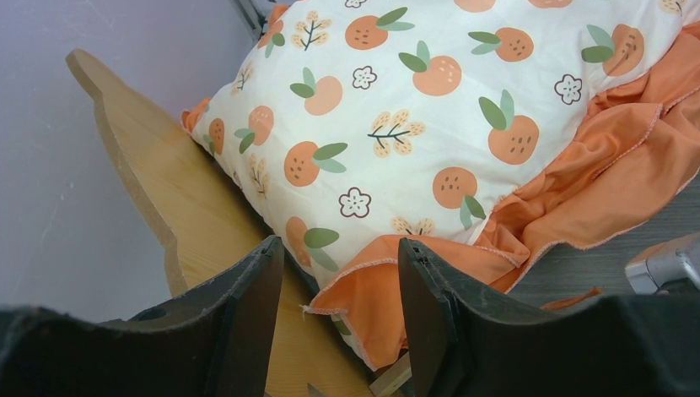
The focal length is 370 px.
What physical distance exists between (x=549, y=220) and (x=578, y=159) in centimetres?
5.1

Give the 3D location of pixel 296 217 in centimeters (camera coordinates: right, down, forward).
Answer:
(-4.1, 1.5, 28.3)

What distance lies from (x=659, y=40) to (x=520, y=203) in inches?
6.72

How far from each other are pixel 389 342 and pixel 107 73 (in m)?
0.337

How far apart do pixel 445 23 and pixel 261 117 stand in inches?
6.84

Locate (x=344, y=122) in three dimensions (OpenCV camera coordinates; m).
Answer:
(-0.004, -0.060, 0.286)

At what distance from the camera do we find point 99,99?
0.870ft

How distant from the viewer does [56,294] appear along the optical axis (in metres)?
0.336

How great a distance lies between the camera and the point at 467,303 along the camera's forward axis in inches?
3.11

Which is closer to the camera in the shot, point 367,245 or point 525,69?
point 367,245

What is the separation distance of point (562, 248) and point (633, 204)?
106 mm

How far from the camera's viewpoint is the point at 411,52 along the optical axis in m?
0.289

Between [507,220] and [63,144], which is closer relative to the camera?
[507,220]

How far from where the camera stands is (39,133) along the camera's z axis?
1.071 ft

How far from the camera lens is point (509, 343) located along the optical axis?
52 mm

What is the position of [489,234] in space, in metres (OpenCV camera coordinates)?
(0.105, 0.027, 0.272)

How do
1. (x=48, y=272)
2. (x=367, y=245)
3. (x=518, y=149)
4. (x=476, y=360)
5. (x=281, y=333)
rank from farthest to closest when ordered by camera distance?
(x=48, y=272) → (x=518, y=149) → (x=367, y=245) → (x=281, y=333) → (x=476, y=360)

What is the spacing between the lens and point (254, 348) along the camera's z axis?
97mm

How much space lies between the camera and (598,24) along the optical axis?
0.275 m

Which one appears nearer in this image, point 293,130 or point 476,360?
point 476,360

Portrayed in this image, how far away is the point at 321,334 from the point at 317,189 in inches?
4.26

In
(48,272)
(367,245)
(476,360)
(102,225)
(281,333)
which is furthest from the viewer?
(102,225)

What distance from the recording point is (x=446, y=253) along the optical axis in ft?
0.799
